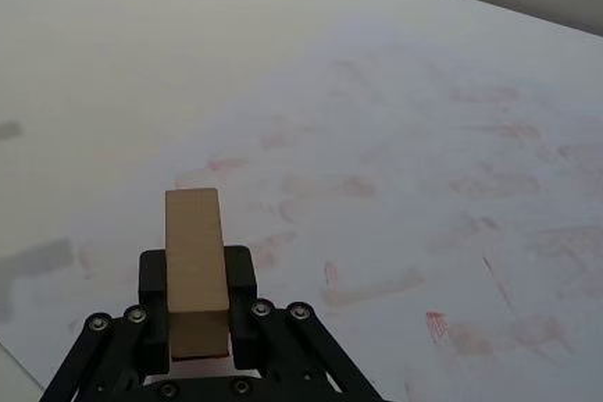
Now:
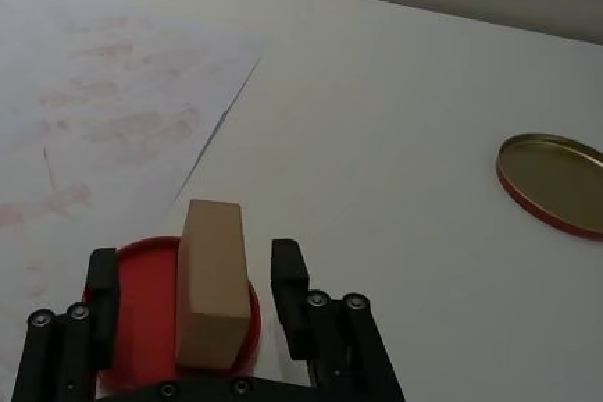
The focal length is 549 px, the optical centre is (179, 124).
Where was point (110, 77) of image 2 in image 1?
[526, 168]
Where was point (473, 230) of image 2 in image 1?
out of view
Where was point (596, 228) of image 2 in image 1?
out of view
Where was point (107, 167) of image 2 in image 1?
[570, 295]
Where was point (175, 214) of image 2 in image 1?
out of view
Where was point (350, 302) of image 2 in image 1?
on the gripper
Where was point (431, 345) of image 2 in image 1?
out of view
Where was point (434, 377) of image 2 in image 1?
out of view
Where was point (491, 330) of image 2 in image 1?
out of view
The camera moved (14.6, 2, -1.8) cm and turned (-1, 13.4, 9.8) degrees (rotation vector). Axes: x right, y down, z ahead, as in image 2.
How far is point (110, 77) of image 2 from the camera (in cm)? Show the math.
In image 1: (526, 168)
Lens distortion: small
With the camera's turn undone = (526, 168) rotated by (1, -13.4, -9.8) degrees = (369, 111)
Shift in x = 369 - 110 = 259 px
Pixels from centre = 369 - 179 = 190 px
Depth = (focal length × move right - pixels from centre × move ahead) / shift = (549 × 14.6 - 190 × (-1.8)) / 259 = (8015.4 - (-342)) / 259 = 8357.4 / 259 = 32.3 cm
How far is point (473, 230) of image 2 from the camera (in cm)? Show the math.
In image 1: out of view, so can't triangulate
Depth by eye ≈ 25.2 cm
